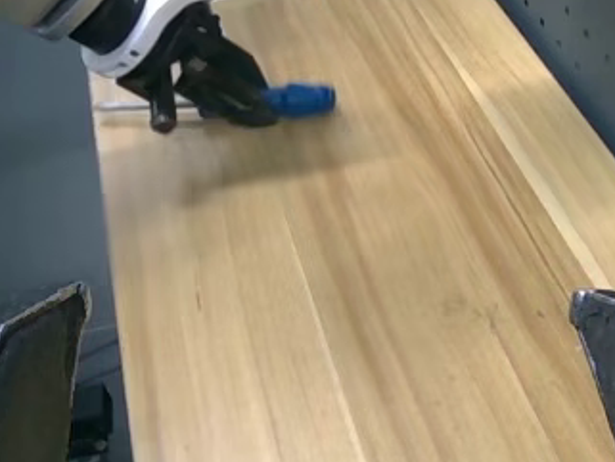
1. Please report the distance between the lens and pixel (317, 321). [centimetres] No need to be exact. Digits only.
37
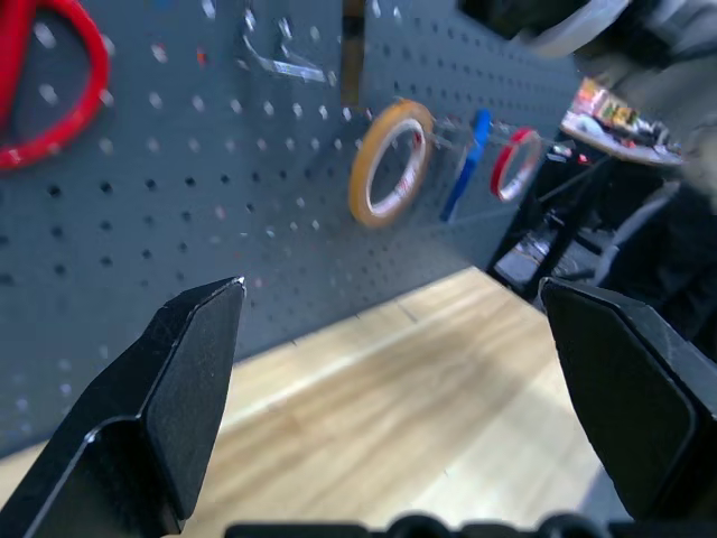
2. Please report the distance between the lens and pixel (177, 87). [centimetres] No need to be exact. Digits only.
23
